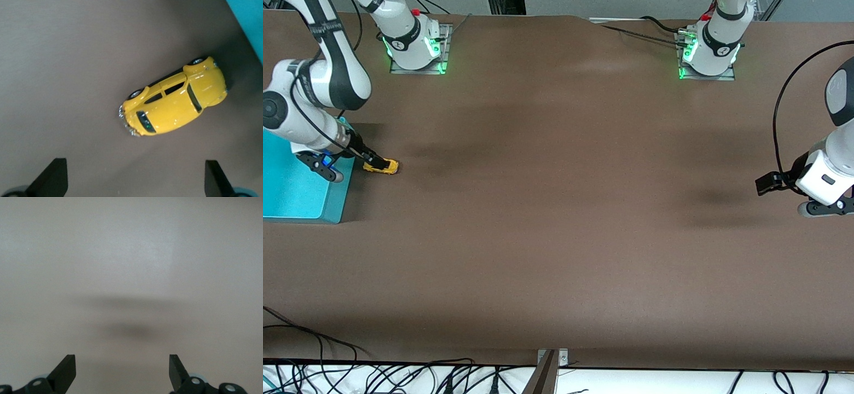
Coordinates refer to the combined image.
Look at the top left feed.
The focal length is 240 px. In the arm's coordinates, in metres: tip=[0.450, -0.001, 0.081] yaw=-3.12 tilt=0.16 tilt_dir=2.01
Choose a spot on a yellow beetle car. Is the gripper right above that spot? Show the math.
Yellow beetle car: at (174, 103)
Going straight down, the gripper lands at: (137, 126)
Error right in the image ≈ 0.034 m
Error up in the image ≈ 0.024 m
Image right, in the arm's axes = (cos(yaw), sin(yaw)) = (cos(-3.12), sin(-3.12)) = (-1.000, -0.022)
Image up, in the arm's axes = (-sin(yaw), cos(yaw)) = (0.022, -1.000)
Move = error right × image right + error up × image up = 0.034 × (-1.000, -0.022) + 0.024 × (0.022, -1.000) = (-0.033, -0.025) m
New position = tip + move = (0.450, -0.001) + (-0.033, -0.025) = (0.417, -0.026) m
Length of the move = √((-0.033)² + (-0.025)²) = 0.041 m
Lined up (within 0.02 m)? 0.041 ≥ 0.02, so no
